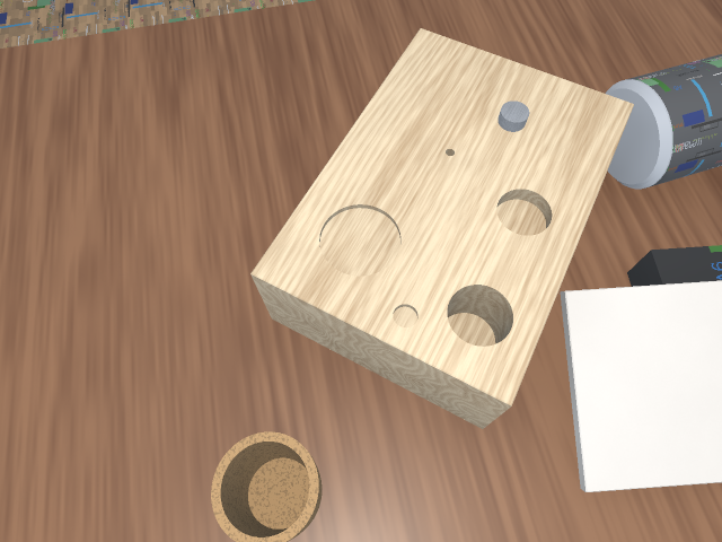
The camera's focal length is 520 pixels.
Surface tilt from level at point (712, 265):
0 degrees
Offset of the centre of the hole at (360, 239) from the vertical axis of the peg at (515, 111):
111mm
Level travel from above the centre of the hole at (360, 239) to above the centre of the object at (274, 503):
119mm
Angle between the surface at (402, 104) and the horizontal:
0 degrees
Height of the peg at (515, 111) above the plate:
7mm
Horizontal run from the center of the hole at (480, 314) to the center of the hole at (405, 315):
34mm
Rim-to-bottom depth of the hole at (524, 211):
10mm
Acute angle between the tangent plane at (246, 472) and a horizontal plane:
85 degrees
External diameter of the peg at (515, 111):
15mm
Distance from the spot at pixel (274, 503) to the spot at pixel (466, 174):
192mm
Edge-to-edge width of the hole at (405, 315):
11mm
